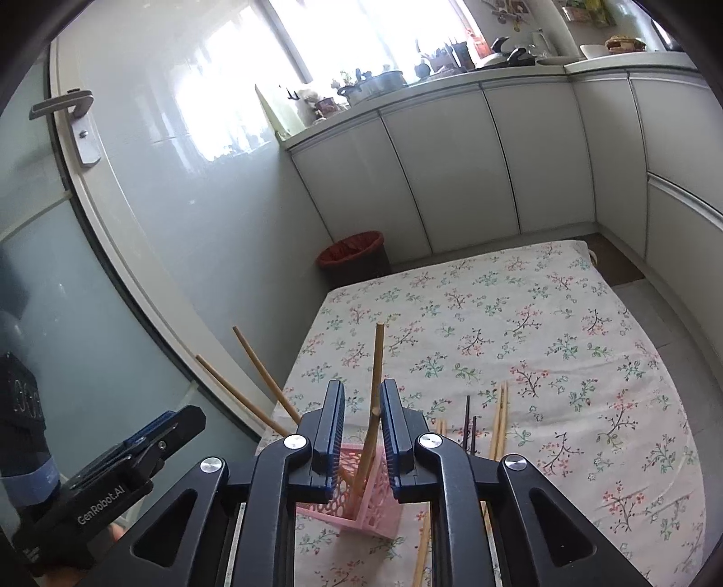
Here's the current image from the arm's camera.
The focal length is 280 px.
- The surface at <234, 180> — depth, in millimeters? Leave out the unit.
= 670
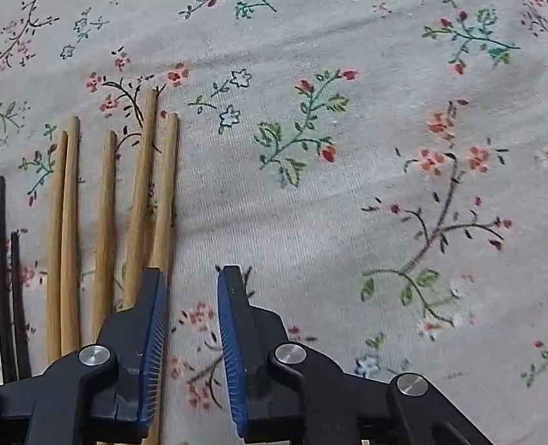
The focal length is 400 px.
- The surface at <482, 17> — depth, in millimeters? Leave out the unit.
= 142
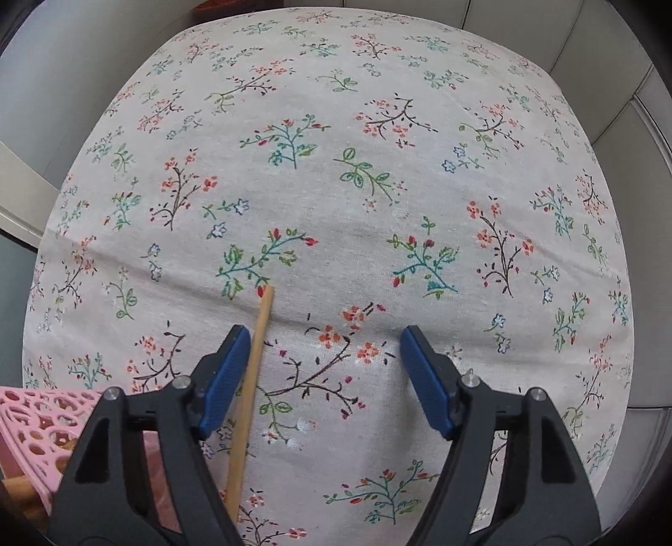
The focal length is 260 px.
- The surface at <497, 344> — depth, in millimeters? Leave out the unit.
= 110
